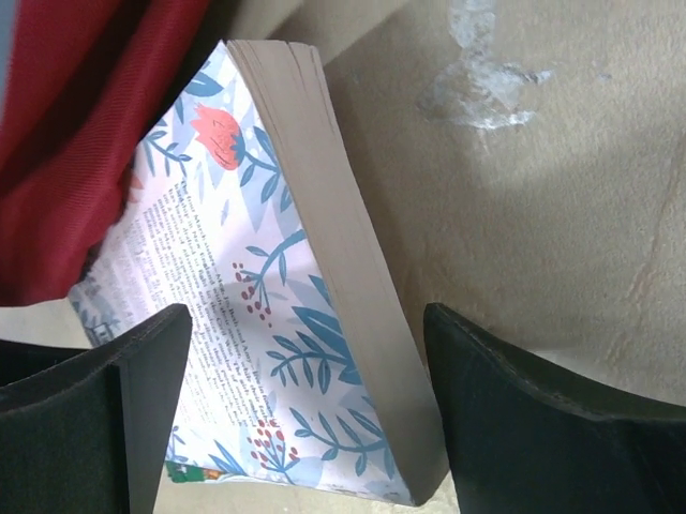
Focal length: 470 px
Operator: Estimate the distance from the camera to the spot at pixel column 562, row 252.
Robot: It's roughly 0.132 m from the lens.
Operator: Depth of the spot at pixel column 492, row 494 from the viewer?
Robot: It's 0.096 m away.
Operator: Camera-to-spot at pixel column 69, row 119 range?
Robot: Maybe 0.147 m.
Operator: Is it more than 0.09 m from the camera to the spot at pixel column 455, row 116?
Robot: yes
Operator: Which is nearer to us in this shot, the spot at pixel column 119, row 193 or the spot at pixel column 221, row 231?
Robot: I'd say the spot at pixel column 221, row 231.
